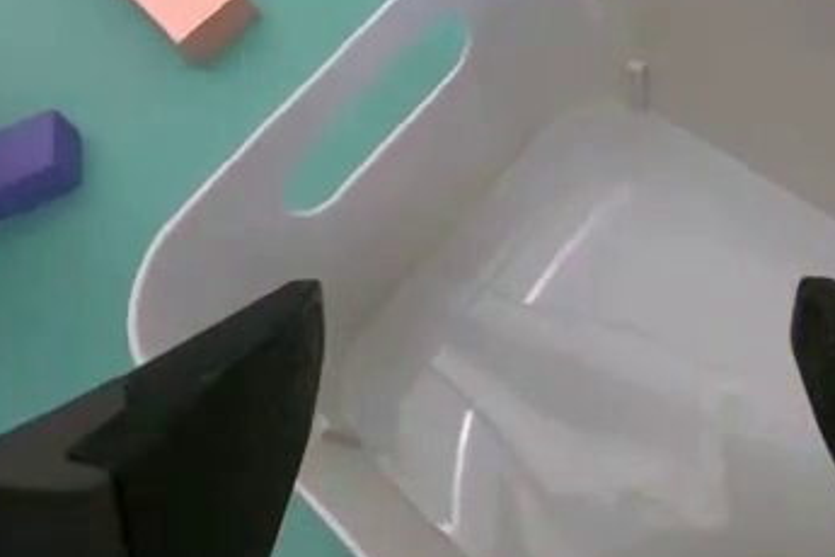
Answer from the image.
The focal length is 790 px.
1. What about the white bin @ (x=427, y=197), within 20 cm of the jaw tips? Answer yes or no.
Yes.
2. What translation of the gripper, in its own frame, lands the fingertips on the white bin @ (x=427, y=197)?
2.5 cm left; 2.2 cm down; 9.5 cm forward.
